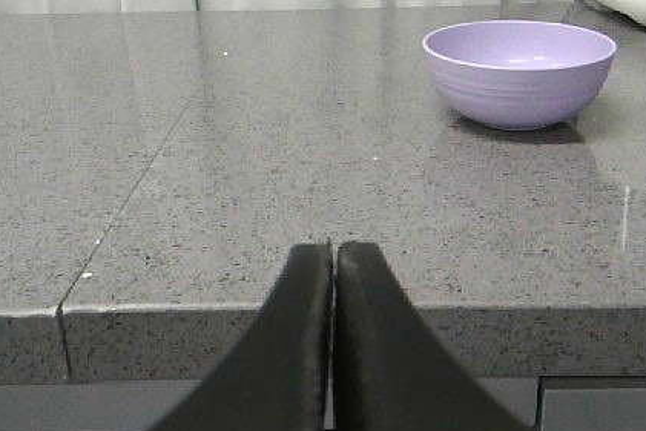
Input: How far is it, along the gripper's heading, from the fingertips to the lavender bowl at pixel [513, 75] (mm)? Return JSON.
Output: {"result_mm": 366}
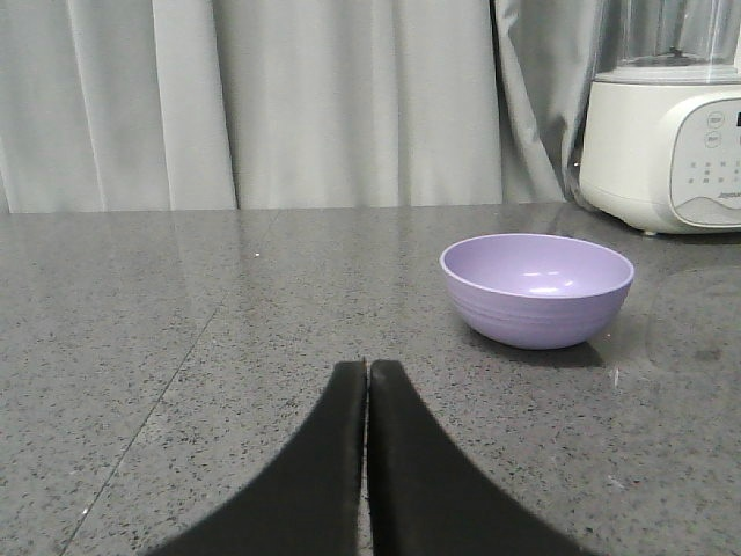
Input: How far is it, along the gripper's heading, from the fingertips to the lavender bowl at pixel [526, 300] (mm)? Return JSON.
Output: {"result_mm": 229}
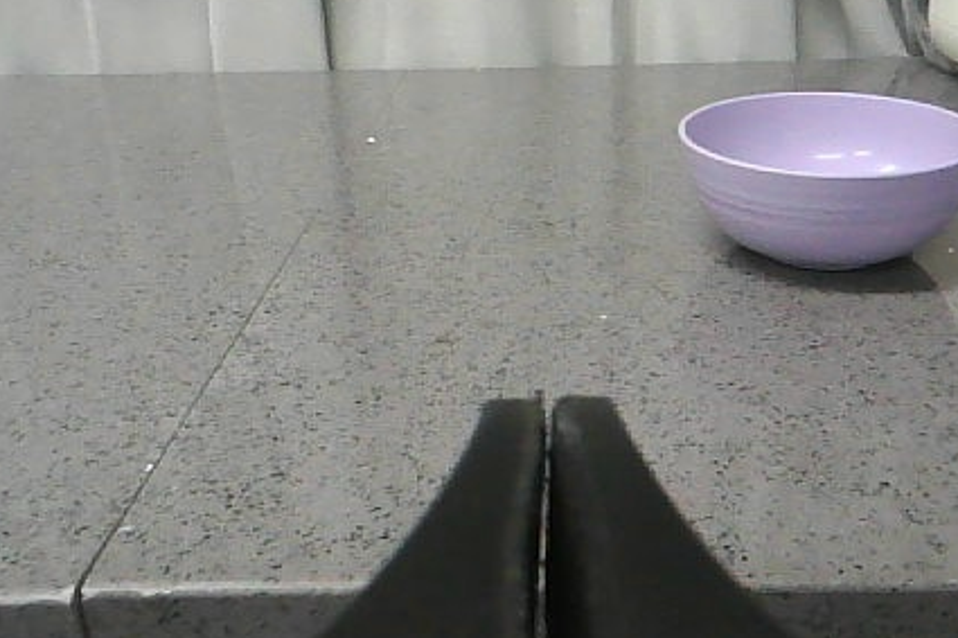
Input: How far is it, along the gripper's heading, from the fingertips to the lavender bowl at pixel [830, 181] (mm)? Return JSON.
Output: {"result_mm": 320}
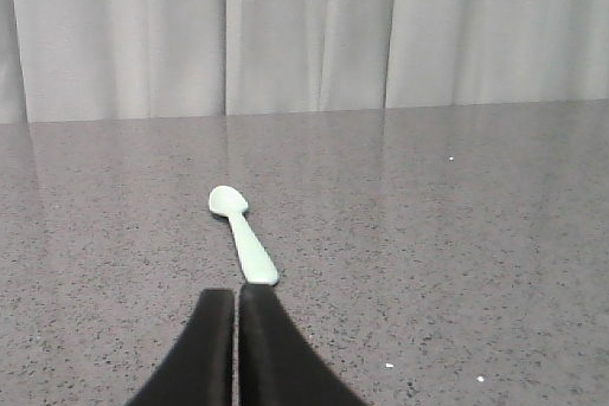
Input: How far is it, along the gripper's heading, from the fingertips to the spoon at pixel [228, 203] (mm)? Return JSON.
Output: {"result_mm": 350}
